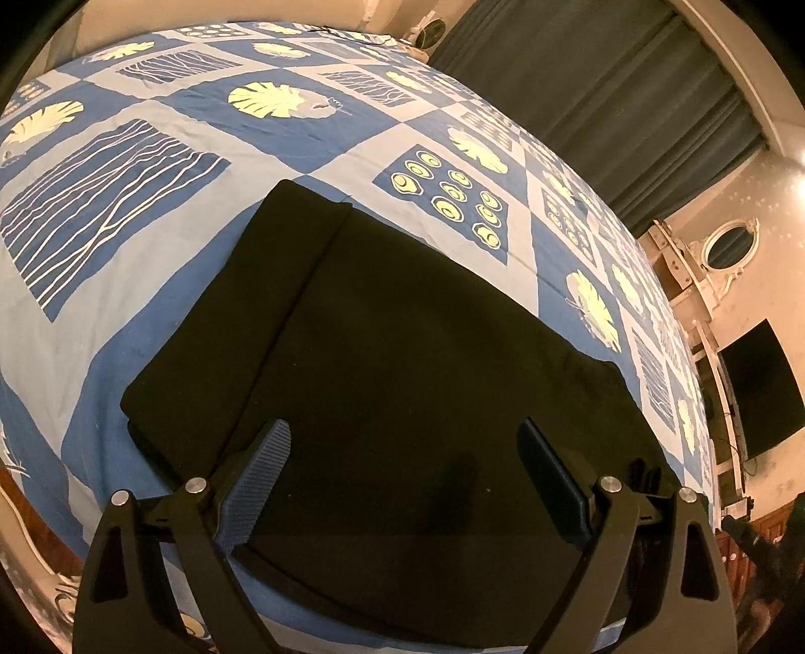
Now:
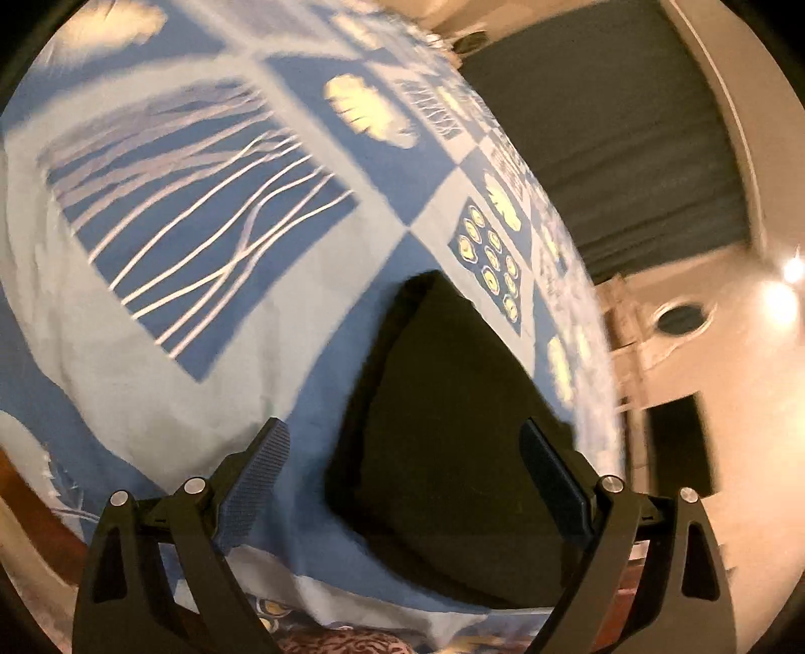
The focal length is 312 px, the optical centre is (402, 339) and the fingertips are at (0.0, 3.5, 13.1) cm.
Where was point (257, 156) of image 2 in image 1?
[134, 162]
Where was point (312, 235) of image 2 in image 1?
[176, 201]
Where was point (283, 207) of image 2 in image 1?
[152, 189]
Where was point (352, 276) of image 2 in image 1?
[211, 222]
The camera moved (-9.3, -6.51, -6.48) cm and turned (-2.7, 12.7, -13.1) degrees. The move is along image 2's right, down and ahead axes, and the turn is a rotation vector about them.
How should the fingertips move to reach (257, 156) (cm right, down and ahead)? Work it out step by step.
In image 1: (134, 162)
Lens distortion: too large to triangulate
Estimated depth ~ 14.7 cm
Right of the camera ~ -8.6 cm
Down from the camera ~ -10.9 cm
Offset = (right, down, depth) - fingertips = (-8.6, -10.9, 14.7) - (0.0, 3.5, 13.1) = (-8.6, -14.4, 1.6) cm
Would closing now pinch that exact spot? no
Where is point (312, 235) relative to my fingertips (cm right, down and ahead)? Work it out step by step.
In image 1: (176, 201)
Lens distortion: too large to triangulate
Estimated depth ~ 16.7 cm
Right of the camera ~ -5.2 cm
Down from the camera ~ -6.0 cm
Offset = (right, down, depth) - fingertips = (-5.2, -6.0, 16.7) - (0.0, 3.5, 13.1) = (-5.2, -9.5, 3.6) cm
Would closing now pinch that exact spot? no
